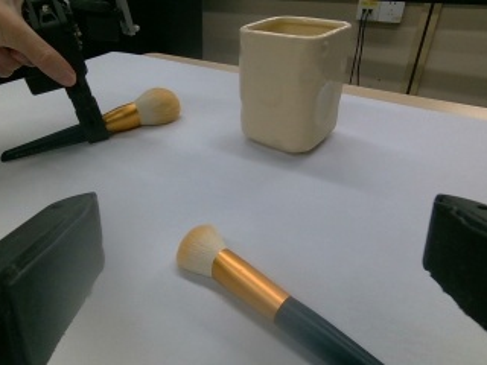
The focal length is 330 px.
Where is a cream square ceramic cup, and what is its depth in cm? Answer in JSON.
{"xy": [292, 46], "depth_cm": 26.0}
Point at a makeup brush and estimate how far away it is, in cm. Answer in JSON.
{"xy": [155, 108], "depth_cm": 37.7}
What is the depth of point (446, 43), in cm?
124.2
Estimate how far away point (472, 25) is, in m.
1.174
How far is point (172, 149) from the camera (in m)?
0.337
